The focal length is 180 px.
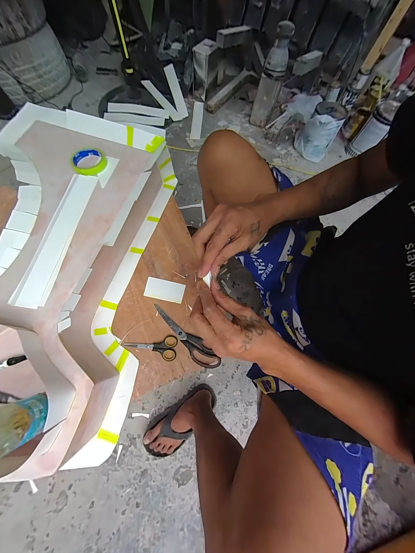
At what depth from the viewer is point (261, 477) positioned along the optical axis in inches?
9.46

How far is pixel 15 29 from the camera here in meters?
0.965

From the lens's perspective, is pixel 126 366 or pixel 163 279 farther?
pixel 163 279

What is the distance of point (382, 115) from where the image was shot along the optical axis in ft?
3.119

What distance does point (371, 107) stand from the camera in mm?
1106

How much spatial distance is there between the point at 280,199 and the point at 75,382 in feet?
1.602

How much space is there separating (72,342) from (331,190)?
1.923 feet

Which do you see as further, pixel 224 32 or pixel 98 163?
pixel 224 32

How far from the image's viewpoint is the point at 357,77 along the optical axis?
1.101 metres

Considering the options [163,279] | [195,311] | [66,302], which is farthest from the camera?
[163,279]

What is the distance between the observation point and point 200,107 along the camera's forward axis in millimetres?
1303

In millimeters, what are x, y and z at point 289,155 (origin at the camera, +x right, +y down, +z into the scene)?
(499, -739, 1121)

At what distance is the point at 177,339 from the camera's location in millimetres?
501

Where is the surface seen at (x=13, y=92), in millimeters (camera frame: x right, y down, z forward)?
(-1157, -1100, 1099)

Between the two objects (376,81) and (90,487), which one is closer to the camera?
(90,487)

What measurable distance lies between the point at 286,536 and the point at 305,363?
0.169 metres

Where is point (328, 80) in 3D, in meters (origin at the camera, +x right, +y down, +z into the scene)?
(0.867, -1.403, 1.321)

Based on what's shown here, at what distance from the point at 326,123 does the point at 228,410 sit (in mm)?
1363

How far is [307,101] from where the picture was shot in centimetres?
115.2

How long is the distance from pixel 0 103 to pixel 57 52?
1.752 feet

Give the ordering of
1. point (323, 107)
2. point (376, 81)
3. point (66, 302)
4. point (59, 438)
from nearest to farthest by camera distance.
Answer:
1. point (59, 438)
2. point (66, 302)
3. point (323, 107)
4. point (376, 81)

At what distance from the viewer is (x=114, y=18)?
90.4 centimetres

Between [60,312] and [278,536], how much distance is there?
474mm
